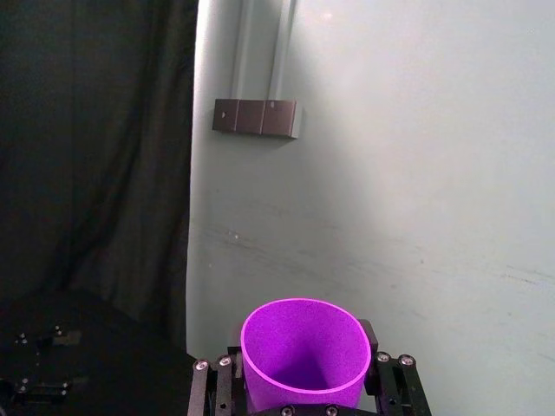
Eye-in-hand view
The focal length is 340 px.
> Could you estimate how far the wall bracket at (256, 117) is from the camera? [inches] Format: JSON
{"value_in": 35.1}
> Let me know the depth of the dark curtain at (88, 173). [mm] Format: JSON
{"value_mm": 845}
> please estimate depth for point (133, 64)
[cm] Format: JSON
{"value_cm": 87.1}
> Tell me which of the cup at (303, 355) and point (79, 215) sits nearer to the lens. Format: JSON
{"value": "cup at (303, 355)"}
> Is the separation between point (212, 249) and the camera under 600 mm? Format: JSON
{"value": false}
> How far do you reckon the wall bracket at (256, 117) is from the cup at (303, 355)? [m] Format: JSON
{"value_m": 0.795}
